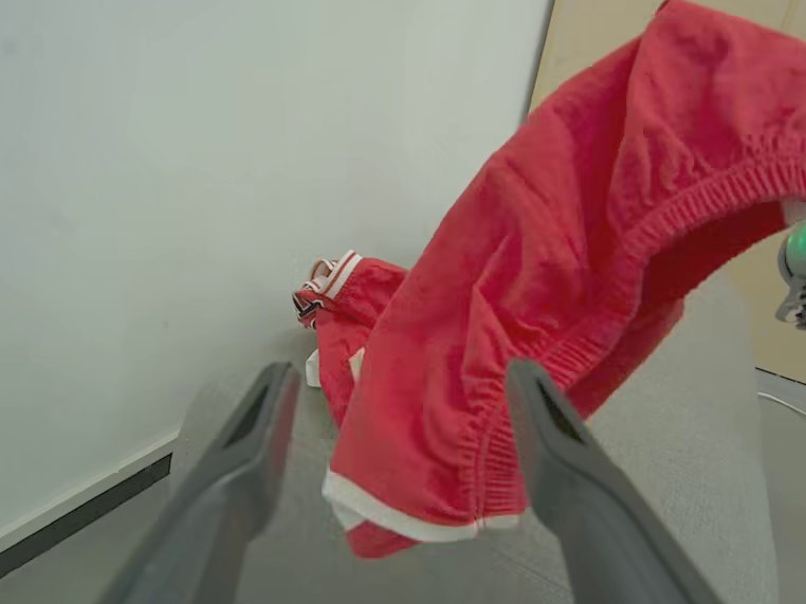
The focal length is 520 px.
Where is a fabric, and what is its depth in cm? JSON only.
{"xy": [649, 167], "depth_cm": 18.4}
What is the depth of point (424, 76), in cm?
104.2
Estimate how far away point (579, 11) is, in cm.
133.2
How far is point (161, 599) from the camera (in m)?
0.06
